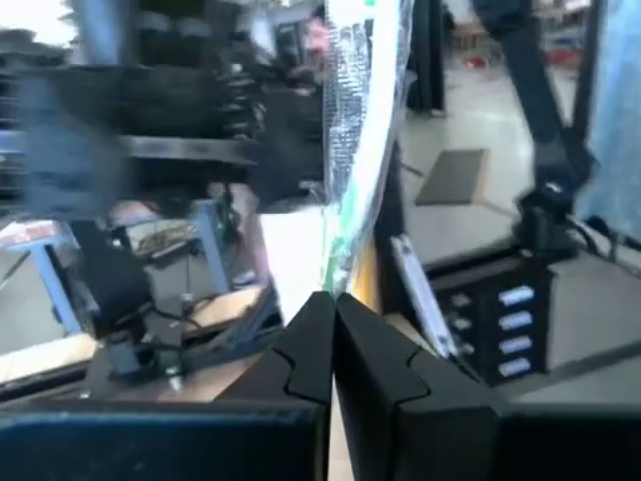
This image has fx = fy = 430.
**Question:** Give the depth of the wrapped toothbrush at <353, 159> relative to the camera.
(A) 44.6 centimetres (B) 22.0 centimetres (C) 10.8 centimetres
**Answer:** (C)

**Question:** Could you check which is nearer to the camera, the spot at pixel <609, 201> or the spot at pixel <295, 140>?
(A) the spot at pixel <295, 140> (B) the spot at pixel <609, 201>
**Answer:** (A)

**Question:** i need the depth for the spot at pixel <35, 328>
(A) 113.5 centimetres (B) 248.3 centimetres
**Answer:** (B)

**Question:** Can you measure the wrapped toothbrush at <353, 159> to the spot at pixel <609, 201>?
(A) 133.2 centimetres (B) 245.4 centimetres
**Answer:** (B)

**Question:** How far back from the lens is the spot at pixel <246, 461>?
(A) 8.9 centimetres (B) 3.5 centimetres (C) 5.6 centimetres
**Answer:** (B)

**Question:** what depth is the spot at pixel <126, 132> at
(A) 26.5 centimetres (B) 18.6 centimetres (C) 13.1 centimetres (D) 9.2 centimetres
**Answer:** (B)

